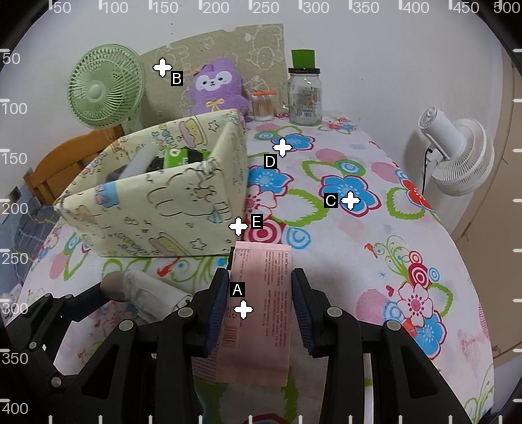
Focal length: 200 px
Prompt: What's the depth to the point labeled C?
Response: 0.226 m

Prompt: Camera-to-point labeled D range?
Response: 0.342 m

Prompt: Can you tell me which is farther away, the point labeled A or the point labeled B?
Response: the point labeled B

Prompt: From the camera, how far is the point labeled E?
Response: 0.177 m

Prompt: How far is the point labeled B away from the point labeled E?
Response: 0.581 m

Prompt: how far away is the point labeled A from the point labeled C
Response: 0.185 m

